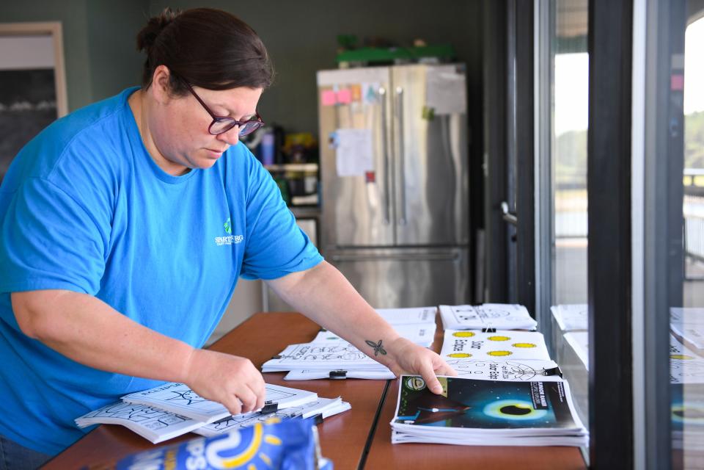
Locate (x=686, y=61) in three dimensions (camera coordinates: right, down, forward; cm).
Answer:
(48, -25, 96)

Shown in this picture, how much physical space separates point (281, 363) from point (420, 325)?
0.46 m

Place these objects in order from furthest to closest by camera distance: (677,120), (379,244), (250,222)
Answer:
(379,244)
(250,222)
(677,120)

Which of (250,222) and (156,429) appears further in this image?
(250,222)

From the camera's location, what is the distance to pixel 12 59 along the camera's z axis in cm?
462

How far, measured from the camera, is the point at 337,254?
4.37 metres

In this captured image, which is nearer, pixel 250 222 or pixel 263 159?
pixel 250 222

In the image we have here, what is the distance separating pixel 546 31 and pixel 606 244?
4.66 feet

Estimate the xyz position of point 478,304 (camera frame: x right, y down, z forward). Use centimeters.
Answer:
(39, 22, 210)

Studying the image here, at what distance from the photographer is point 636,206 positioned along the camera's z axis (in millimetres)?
1011

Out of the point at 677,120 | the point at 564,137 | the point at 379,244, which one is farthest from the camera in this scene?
the point at 379,244

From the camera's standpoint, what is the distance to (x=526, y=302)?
230cm

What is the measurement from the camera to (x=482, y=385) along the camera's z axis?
118 cm

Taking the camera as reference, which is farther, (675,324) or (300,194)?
(300,194)

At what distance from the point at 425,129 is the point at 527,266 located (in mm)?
2067

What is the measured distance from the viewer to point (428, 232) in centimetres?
427

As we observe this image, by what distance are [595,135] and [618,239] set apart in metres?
0.16

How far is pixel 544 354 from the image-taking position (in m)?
1.44

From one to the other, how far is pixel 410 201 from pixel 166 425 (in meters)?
3.28

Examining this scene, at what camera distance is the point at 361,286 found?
172 inches

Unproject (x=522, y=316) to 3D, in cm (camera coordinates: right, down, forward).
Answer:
(46, 22, 182)

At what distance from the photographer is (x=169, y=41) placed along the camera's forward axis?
3.89ft

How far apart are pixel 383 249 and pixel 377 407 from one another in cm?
313
